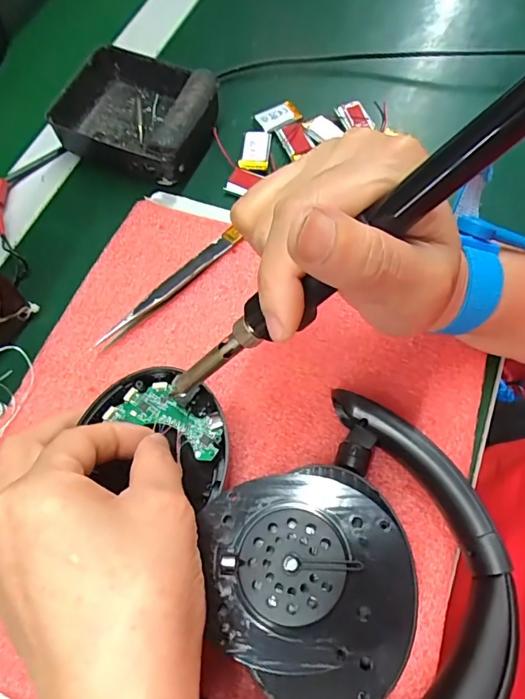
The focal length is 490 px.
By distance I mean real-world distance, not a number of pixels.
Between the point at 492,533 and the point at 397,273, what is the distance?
12.6cm

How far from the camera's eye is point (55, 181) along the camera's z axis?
0.334m

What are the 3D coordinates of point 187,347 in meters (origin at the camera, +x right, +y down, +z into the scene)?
(-0.041, -0.001, 0.270)

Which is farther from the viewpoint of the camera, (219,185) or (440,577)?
(219,185)

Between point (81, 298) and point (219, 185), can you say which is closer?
point (81, 298)

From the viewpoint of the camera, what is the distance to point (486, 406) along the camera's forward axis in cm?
25.7

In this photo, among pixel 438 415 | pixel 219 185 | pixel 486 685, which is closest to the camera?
pixel 486 685

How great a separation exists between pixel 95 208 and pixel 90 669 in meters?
0.272

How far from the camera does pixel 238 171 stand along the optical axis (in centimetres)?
32.1

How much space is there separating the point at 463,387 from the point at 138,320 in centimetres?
17.8

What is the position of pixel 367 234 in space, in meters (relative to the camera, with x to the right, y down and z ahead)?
(0.029, -0.032, 0.137)

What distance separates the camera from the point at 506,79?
37.1 centimetres

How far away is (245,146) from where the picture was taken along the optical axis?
0.332m

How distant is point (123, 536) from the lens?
0.503ft

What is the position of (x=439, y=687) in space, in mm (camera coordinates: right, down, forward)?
(67, 128, 186)

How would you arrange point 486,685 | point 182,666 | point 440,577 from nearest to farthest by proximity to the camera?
point 182,666 < point 486,685 < point 440,577

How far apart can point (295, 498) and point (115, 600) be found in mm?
84

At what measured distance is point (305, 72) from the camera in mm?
383

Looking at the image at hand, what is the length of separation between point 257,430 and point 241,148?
0.641 ft

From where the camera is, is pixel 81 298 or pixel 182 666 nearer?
pixel 182 666

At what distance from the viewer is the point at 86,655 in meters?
0.134

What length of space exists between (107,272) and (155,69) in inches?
6.23

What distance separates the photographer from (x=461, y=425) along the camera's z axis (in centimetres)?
24.8
